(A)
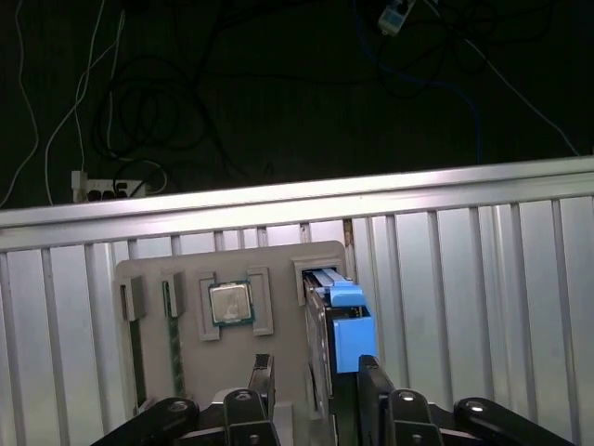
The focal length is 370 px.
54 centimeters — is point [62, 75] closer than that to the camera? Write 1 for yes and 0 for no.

0

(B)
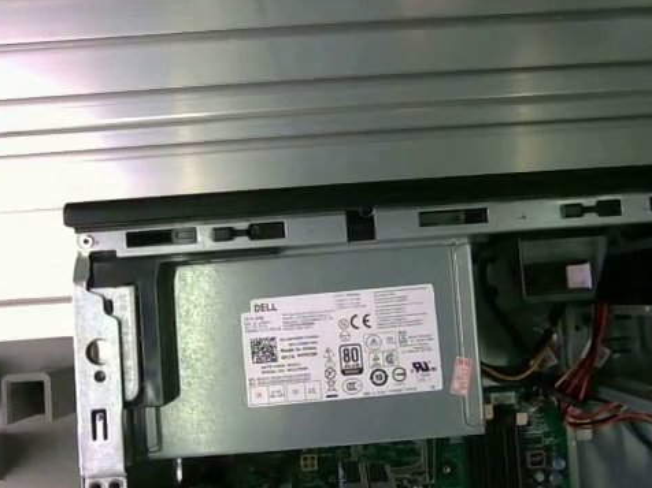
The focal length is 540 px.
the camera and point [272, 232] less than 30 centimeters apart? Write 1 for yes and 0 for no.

1

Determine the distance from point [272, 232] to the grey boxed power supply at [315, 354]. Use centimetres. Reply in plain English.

Somewhere around 5.1 centimeters.

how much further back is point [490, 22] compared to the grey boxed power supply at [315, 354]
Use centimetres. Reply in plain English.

It's 18.3 centimeters deeper.

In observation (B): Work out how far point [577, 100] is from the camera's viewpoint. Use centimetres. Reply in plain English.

I'd say 39.0 centimeters.

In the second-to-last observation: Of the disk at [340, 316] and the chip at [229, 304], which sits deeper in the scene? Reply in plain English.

I'd go with the chip.

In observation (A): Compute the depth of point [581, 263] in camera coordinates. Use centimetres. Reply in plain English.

About 34.5 centimeters from the camera.

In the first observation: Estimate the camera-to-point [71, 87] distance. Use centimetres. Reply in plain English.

Roughly 116.5 centimeters.

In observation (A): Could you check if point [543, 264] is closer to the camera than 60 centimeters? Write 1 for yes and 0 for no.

1

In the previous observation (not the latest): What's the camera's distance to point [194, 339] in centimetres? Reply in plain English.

It's 32.8 centimeters away.

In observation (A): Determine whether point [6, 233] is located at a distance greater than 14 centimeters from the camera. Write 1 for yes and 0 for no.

1

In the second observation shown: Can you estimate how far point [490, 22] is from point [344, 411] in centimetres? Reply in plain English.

Around 31.3 centimeters.

